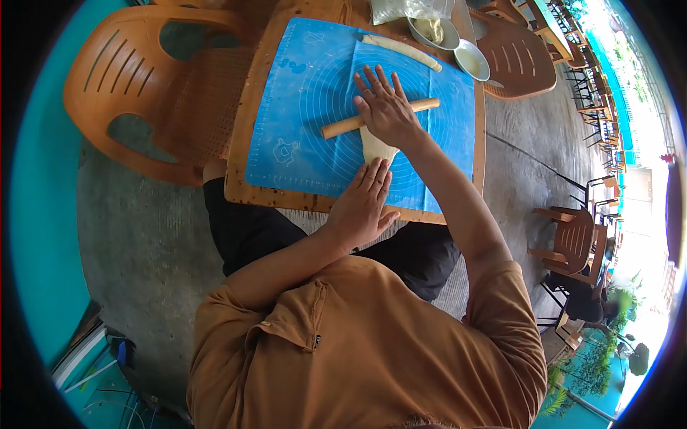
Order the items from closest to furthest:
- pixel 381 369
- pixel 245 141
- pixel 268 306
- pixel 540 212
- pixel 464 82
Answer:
pixel 381 369
pixel 268 306
pixel 245 141
pixel 464 82
pixel 540 212

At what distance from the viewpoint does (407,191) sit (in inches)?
17.28

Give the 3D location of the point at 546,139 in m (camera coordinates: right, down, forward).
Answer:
(1.947, -0.725, 1.391)

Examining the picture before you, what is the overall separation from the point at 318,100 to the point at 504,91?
80.6cm

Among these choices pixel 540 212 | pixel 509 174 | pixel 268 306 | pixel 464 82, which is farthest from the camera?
pixel 540 212

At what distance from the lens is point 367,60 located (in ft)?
1.27

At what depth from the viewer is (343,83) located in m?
0.38

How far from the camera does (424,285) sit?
50.3 centimetres

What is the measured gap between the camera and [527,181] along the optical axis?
1323mm

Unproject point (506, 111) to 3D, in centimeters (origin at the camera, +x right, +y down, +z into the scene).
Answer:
(122.5, -79.0, 123.7)

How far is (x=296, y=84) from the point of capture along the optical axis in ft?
1.19

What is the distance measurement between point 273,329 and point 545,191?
2.26 meters

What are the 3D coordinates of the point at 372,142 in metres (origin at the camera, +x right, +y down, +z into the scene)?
(0.046, -0.136, 0.403)

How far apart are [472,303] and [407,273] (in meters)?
0.26

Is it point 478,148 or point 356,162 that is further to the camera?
point 478,148

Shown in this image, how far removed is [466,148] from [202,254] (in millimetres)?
1145

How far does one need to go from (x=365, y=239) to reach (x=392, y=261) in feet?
0.72

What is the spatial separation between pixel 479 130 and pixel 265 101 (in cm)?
51.7

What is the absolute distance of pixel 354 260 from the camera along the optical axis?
1.349ft

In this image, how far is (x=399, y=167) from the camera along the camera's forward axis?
42.6 centimetres

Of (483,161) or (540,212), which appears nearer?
(483,161)

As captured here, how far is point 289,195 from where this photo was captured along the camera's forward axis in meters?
0.39
